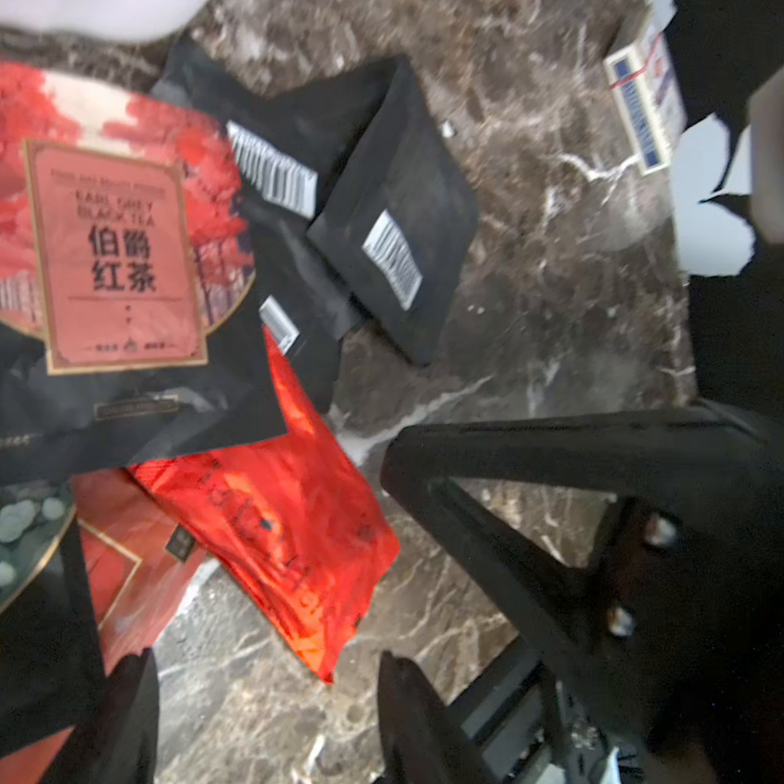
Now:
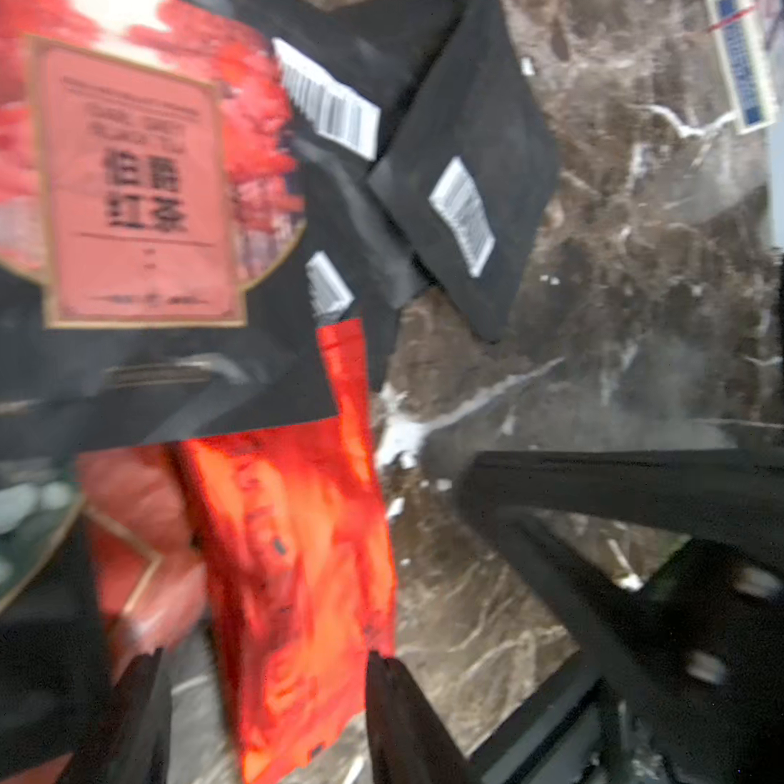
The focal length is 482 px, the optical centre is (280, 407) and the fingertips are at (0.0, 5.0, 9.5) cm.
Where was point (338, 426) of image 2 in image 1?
[292, 442]
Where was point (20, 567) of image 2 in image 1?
[23, 569]
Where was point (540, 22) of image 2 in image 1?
[457, 92]
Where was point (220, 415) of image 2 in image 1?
[189, 437]
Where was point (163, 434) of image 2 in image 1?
[143, 456]
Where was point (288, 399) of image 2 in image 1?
[246, 422]
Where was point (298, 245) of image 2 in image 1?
[250, 293]
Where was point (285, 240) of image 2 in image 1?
[240, 289]
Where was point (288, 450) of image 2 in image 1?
[250, 463]
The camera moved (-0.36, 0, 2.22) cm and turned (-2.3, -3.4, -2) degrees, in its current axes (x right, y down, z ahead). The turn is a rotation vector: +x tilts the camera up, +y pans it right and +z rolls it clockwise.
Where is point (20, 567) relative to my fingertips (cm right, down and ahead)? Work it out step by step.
Match in image 1: (23, 569)
Lens distortion: small
Without the rotation = (23, 569) rotated by (2.3, 3.4, 2) degrees = (57, 535)
Parallax in x = 57 - 20 = 37 px
Pixels from centre = 57 - 280 = -223 px
Depth = (focal length · move right - pixels from centre · move ahead) / parallax = (482 · (-0.36) - (-223) · 2.22) / 37 = (-173.52 - (-495.06)) / 37 = 321.54 / 37 = 8.7 cm
Right of the camera ≈ -4.7 cm
Down from the camera ≈ 2.7 cm
From the fingertips = (right, down, depth) - fingertips = (-4.7, 2.7, 8.7) - (0.0, 5.0, 9.5) = (-4.7, -2.3, -0.8) cm
Between the fingers? no
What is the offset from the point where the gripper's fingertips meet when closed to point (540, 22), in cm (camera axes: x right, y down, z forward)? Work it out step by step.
Match in image 1: (457, 92)
Lens distortion: small
Without the rotation = (457, 92) rotated by (2.3, 3.4, 2) degrees = (508, 62)
Parallax in y = 62 - 22 = 40 px
Pixels from centre = 62 - 407 = -345 px
Depth = (focal length · move down - pixels from centre · move ahead) / parallax = (482 · 0 - (-345) · 2.22) / 40 = (0 - (-765.9)) / 40 = 765.9 / 40 = 19.1 cm
Right of the camera ≈ 10.4 cm
Down from the camera ≈ -14.3 cm
From the fingertips = (right, down, depth) - fingertips = (10.4, -14.3, 19.1) - (0.0, 5.0, 9.5) = (10.4, -19.3, 9.6) cm
Between the fingers? no
